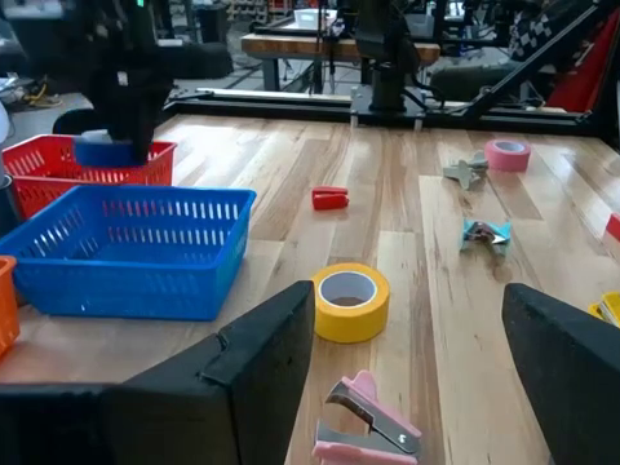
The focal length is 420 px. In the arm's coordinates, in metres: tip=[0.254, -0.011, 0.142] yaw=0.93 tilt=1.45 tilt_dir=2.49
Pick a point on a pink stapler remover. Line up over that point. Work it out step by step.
Pink stapler remover: at (364, 416)
Spot straight below the gripper: below the picture
Offset right in the picture ≈ -0.009 m
Offset up in the picture ≈ 0.072 m
Picture right, in the arm's axes = (cos(yaw), sin(yaw)) = (cos(0.93), sin(0.93)) = (0.598, 0.802)
Picture up, in the arm's axes = (-sin(yaw), cos(yaw)) = (-0.802, 0.598)
Move = offset right × picture right + offset up × picture up = -0.009 × (0.598, 0.802) + 0.072 × (-0.802, 0.598) = (-0.063, 0.036) m
New position = tip + move = (0.254, -0.011) + (-0.063, 0.036) = (0.191, 0.025) m
Distance to move = √((-0.063)² + 0.036²) = 0.073 m
Lined up to begin with (within 0.02 m)? 0.073 ≥ 0.02, so no
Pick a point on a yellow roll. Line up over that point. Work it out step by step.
Yellow roll: at (350, 300)
Spot straight below the gripper: below the picture
Offset right in the picture ≈ -0.021 m
Offset up in the picture ≈ 0.174 m
Picture right, in the arm's axes = (cos(yaw), sin(yaw)) = (cos(0.93), sin(0.93)) = (0.598, 0.802)
Picture up, in the arm's axes = (-sin(yaw), cos(yaw)) = (-0.802, 0.598)
Move = offset right × picture right + offset up × picture up = -0.021 × (0.598, 0.802) + 0.174 × (-0.802, 0.598) = (-0.152, 0.087) m
New position = tip + move = (0.254, -0.011) + (-0.152, 0.087) = (0.102, 0.076) m
Distance to move = √((-0.152)² + 0.087²) = 0.175 m
Lined up to begin with (within 0.02 m)? 0.175 ≥ 0.02, so no
